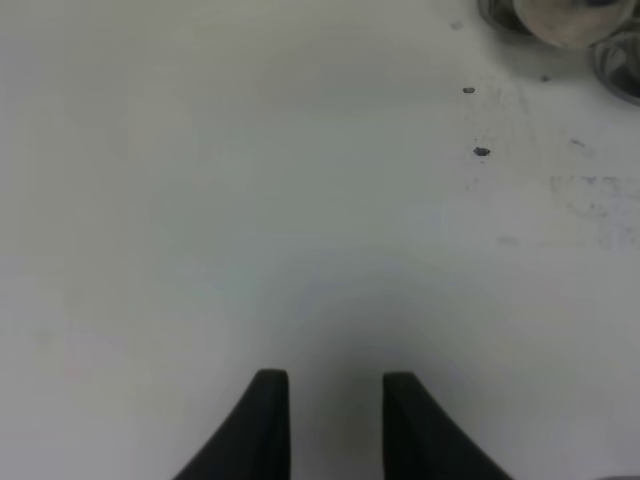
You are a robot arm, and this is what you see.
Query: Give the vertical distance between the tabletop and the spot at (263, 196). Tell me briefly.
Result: It's 0.0 cm up.
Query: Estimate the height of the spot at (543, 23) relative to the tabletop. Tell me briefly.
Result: Its height is 5.3 cm.
